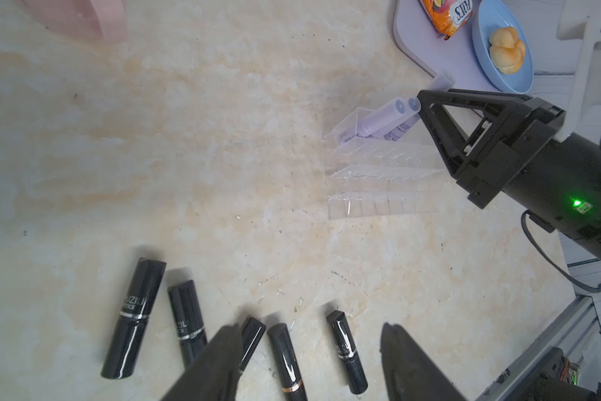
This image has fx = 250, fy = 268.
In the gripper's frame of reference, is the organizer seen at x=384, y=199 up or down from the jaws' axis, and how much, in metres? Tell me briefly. Shift 0.075 metres down.
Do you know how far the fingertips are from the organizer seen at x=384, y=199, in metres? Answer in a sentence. Measured from the fingertips, the organizer seen at x=384, y=199 is 0.262 metres away.
